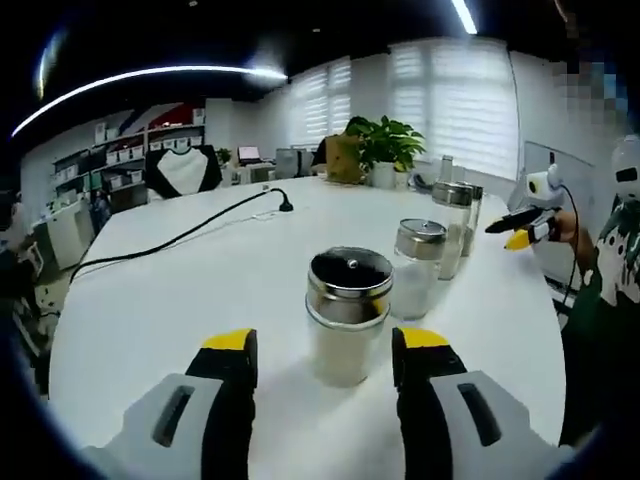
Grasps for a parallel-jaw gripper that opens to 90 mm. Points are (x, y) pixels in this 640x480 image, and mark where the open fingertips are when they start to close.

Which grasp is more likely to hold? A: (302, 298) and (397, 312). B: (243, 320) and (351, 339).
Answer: A

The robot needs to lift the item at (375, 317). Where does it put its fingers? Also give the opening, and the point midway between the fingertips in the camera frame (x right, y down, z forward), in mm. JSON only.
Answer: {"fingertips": [[290, 302], [404, 313]], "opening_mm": 66, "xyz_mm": [12, 41, 114]}

